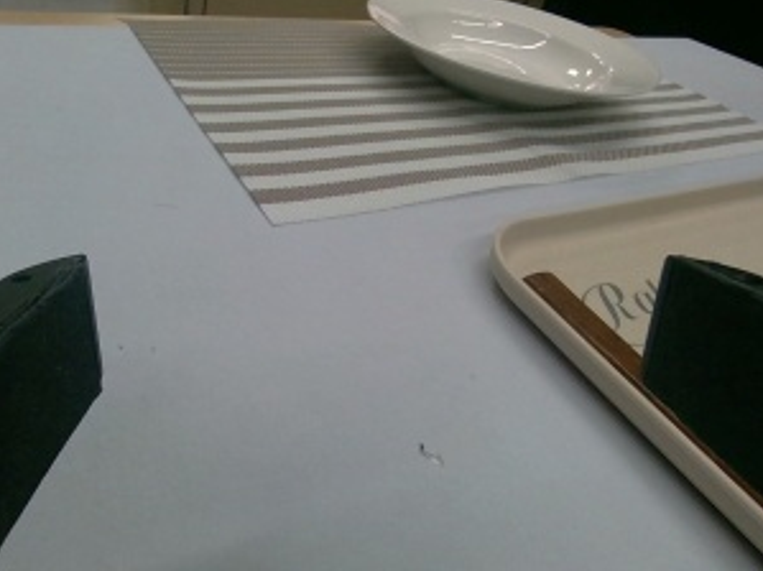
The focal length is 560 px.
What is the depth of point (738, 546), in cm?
15.0
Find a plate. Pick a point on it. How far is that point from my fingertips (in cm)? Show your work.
Where the fingertips would meet: pixel (360, 275), depth: about 11.2 cm
Plate: pixel (524, 57), depth: about 45.2 cm
Forward = object depth - fingertip depth = 45.2 - 11.2 = 34.0 cm
Right of the fingertips: about 16.4 cm
Down from the fingertips: about -17.3 cm
Total distance = sqrt(forward^2 + right^2 + down^2) = sqrt(34.0^2 + 16.4^2 + (-17.3)^2) = 41.5 cm
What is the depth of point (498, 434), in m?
0.17
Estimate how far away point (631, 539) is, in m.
0.15
